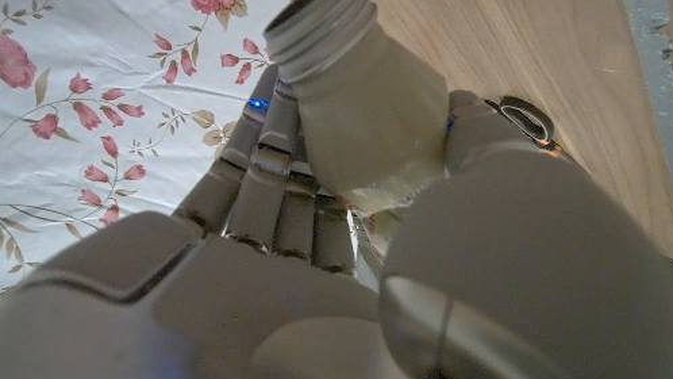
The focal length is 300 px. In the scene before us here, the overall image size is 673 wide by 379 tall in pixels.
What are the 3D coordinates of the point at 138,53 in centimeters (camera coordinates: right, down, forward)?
(-21.0, -13.3, 29.8)

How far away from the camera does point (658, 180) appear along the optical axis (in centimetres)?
38.0

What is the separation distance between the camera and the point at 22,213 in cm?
29.1

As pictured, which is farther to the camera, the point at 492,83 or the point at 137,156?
the point at 492,83

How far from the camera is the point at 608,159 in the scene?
397 mm

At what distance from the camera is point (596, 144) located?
381 millimetres

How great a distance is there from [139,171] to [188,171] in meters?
0.053

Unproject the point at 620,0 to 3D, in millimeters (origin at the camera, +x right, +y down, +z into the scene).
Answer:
(179, -111, 209)

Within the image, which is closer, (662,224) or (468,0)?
(468,0)

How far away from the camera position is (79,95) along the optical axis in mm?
284

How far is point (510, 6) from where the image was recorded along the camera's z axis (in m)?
0.258

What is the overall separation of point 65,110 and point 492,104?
50.2 cm

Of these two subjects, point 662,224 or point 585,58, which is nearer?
point 585,58

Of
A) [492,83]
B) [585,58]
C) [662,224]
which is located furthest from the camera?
[662,224]

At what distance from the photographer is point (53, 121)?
0.921 ft

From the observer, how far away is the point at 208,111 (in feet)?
1.144

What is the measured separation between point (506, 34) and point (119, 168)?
0.419 metres

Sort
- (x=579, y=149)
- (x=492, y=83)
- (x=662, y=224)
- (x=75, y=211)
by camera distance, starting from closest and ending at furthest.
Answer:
1. (x=75, y=211)
2. (x=492, y=83)
3. (x=579, y=149)
4. (x=662, y=224)

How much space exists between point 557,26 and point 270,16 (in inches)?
10.90

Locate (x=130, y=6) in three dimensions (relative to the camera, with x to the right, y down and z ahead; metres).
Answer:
(-0.208, -0.170, 0.282)

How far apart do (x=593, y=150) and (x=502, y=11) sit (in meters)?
0.236

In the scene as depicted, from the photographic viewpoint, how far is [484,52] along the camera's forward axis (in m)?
0.332

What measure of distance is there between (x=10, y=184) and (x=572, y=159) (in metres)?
0.678
